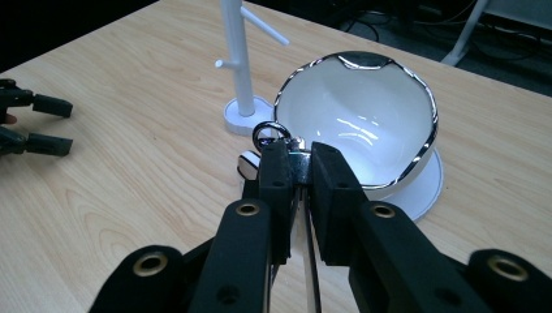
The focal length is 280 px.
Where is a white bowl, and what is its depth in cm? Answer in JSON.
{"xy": [356, 102], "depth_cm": 28.4}
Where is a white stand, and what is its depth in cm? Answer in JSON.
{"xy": [248, 110], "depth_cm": 34.2}
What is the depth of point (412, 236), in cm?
6.2
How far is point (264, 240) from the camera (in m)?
0.062
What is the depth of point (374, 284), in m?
0.066
